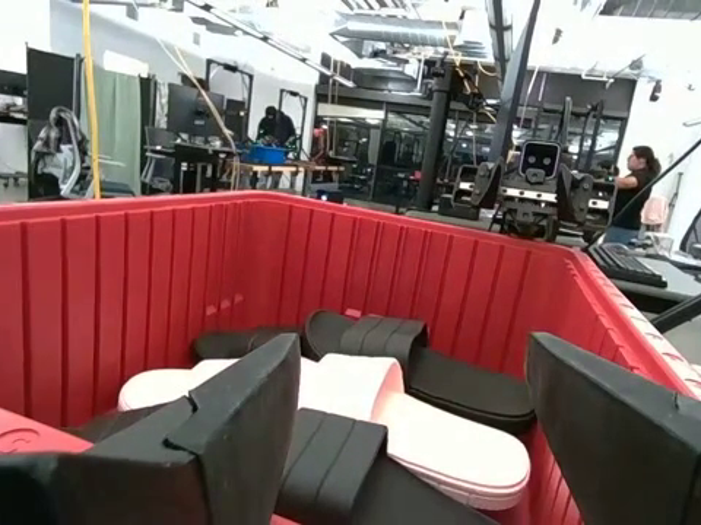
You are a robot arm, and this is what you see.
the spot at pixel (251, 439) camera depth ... 7.5 centimetres.
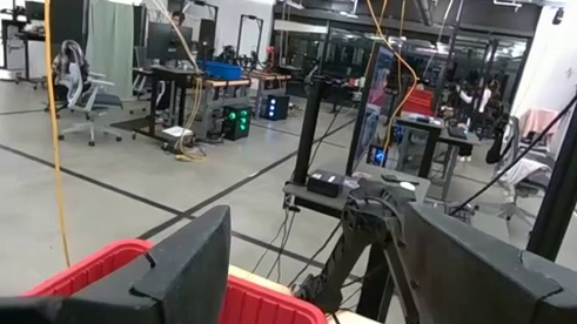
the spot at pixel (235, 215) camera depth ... 309.9 centimetres.
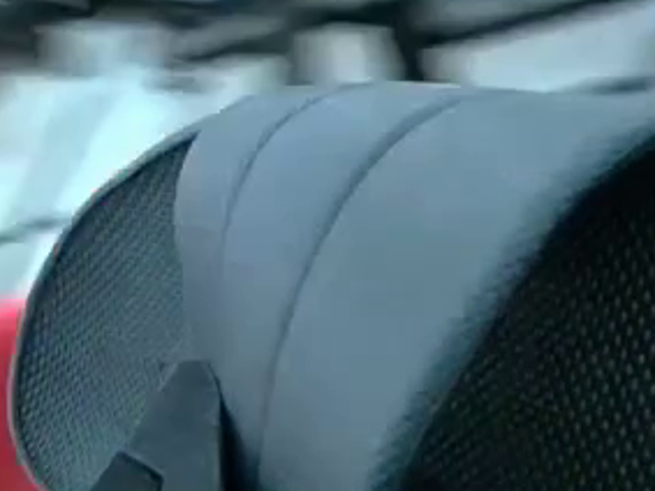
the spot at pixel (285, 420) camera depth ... 8.0 centimetres.
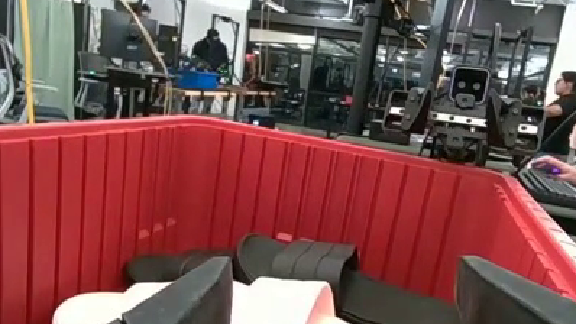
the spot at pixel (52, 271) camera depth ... 44.7 centimetres.
